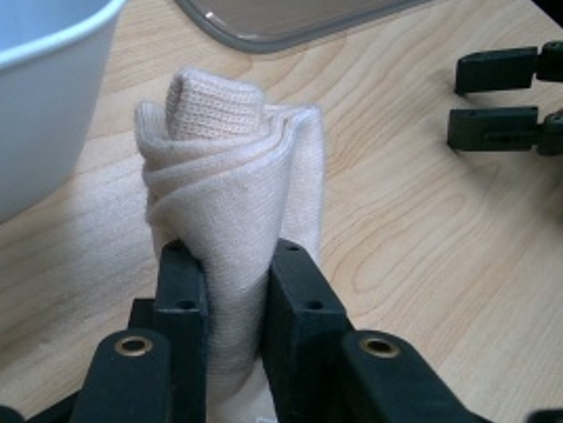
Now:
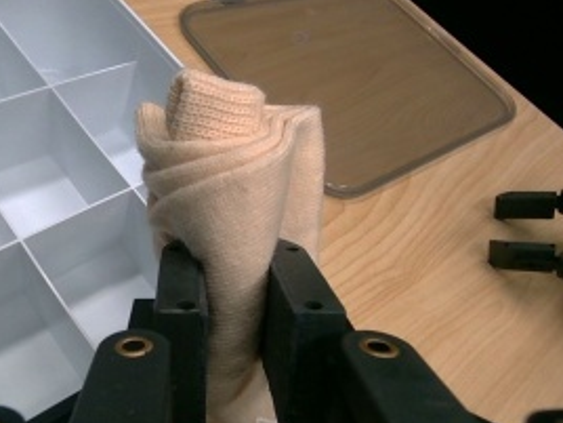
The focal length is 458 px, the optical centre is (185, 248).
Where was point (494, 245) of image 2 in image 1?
[457, 115]
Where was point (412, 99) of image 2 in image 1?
out of view
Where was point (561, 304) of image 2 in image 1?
[537, 197]
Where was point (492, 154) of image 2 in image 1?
[452, 20]
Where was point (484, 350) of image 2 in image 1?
[441, 256]
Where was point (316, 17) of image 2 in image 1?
out of view
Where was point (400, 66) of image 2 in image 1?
out of view
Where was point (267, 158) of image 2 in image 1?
moved
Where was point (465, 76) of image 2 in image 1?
out of view
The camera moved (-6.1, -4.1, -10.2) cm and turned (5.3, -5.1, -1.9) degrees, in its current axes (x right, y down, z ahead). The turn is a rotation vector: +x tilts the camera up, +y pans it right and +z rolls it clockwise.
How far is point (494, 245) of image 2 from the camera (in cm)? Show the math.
Match in image 1: (457, 115)
Lens distortion: small
Corrected for the turn = (457, 115) rotated by (-5.3, 5.1, 1.9) degrees = (512, 163)
Parallax in y = 163 - 245 = -82 px
Pixels from centre = 163 - 248 = -85 px
Depth = (focal length * move down - pixels from centre * move ahead) / parallax = (458 * (-4.1) - (-85) * (-10.2)) / (-82) = (-1877.8 - 867) / (-82) = -2744.8 / (-82) = 33.5 cm
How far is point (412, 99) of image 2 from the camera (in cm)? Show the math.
Match in image 1: out of view, so can't triangulate
Depth ~ 43.9 cm
